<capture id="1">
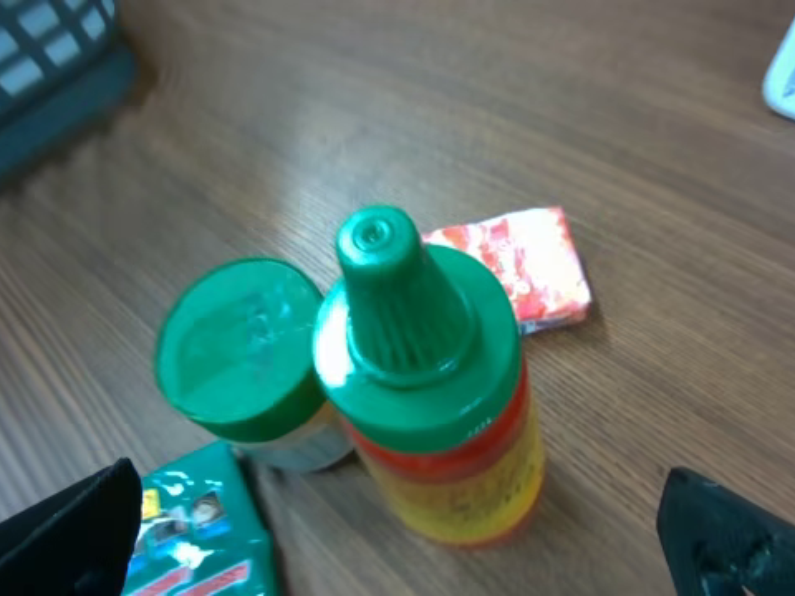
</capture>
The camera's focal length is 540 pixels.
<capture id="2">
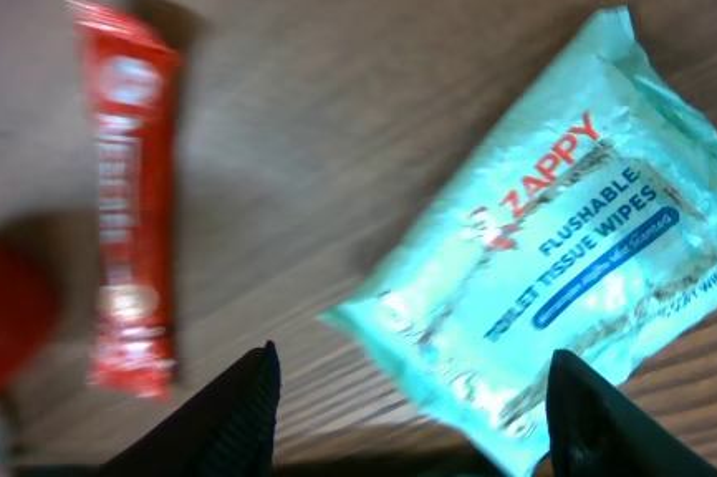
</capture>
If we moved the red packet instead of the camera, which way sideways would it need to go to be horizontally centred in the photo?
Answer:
Right
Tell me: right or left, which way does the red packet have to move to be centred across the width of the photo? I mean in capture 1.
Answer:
Left
